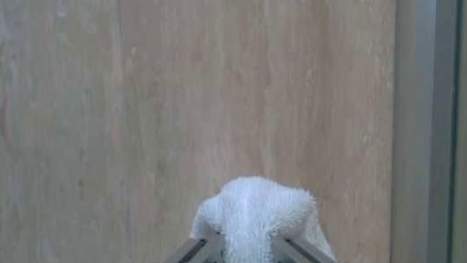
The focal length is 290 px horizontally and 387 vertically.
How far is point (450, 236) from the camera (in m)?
0.244
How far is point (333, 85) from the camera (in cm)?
26.4
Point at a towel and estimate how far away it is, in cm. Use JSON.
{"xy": [254, 210], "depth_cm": 17.0}
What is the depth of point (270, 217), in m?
0.166
